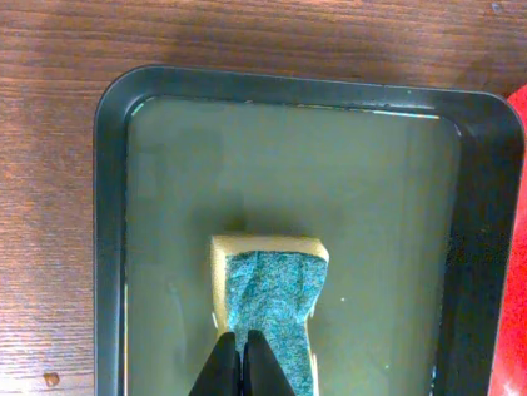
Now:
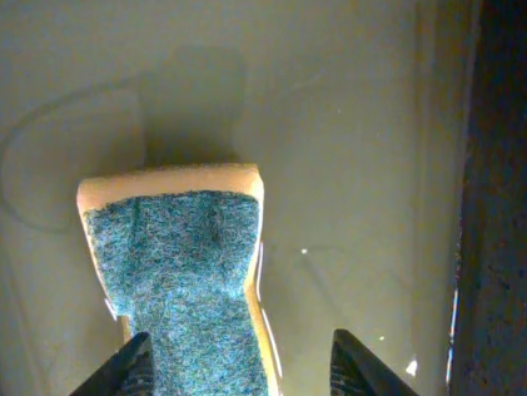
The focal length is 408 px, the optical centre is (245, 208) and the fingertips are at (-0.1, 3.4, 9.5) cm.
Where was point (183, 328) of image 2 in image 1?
[272, 335]
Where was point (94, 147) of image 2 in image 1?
[223, 216]
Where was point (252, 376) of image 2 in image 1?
[304, 377]
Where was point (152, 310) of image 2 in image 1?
[252, 322]
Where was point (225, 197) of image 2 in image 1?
[310, 257]
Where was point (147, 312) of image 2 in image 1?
[248, 324]
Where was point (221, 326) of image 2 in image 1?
[291, 340]
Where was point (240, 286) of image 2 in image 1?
[305, 315]
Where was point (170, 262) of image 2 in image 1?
[272, 292]
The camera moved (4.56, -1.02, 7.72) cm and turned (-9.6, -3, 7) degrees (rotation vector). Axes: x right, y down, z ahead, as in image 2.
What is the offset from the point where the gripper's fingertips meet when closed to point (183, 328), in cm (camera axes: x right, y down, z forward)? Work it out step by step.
Same point in image 1: (272, 335)
Lens distortion: small
With the camera's turn undone = (272, 335) rotated by (9.6, 3, -7) degrees = (303, 258)
Shift in x = 303 - 183 = 120 px
Pixels from centre = 303 - 245 = 58 px
Depth = (focal length * move right - pixels from centre * move ahead) / shift = (408 * 4.56 - 58 * 7.72) / 120 = (1860.48 - 447.76) / 120 = 1412.72 / 120 = 11.8 cm
Right of the camera = (x - centre x) * depth / focal length = (183 - 245) * 11.8 / 408 = -1.8 cm
Down from the camera = (y - centre y) * depth / focal length = (328 - 208) * 11.8 / 408 = 3.5 cm
From the fingertips = (right, down, depth) - fingertips = (-1.8, 3.5, 11.8) - (-0.1, 3.4, 9.5) = (-1.7, 0.1, 2.3) cm
Between the fingers? no
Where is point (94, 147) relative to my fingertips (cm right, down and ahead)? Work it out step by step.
Same point in image 1: (223, 216)
Lens distortion: small
With the camera's turn undone = (223, 216) rotated by (9.6, 3, -7) degrees = (241, 149)
Shift in x = 241 - 94 = 147 px
Pixels from centre = 241 - 245 = -4 px
Depth = (focal length * move right - pixels from centre * move ahead) / shift = (408 * 4.56 - (-4) * 7.72) / 147 = (1860.48 - (-30.88)) / 147 = 1891.36 / 147 = 12.9 cm
Right of the camera = (x - centre x) * depth / focal length = (94 - 245) * 12.9 / 408 = -4.8 cm
Down from the camera = (y - centre y) * depth / focal length = (147 - 208) * 12.9 / 408 = -1.9 cm
From the fingertips = (right, down, depth) - fingertips = (-4.8, -1.9, 12.9) - (-0.1, 3.4, 9.5) = (-4.7, -5.3, 3.4) cm
Between the fingers? no
